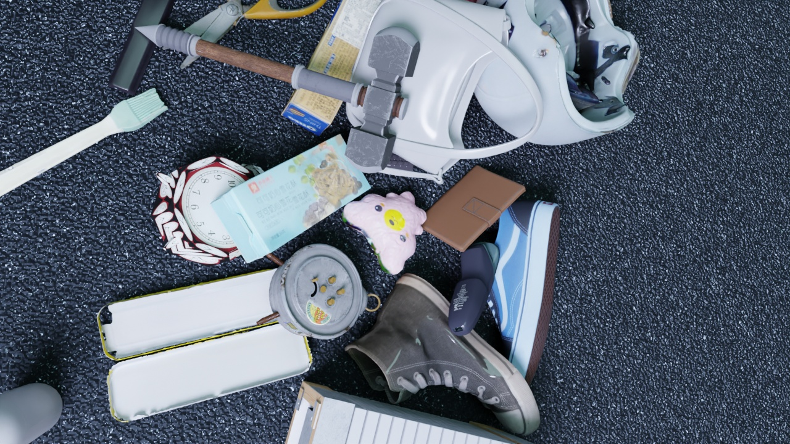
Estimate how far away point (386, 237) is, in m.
0.662
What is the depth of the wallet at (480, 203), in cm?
71.3
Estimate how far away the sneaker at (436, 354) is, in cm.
65.1
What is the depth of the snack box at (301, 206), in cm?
62.3
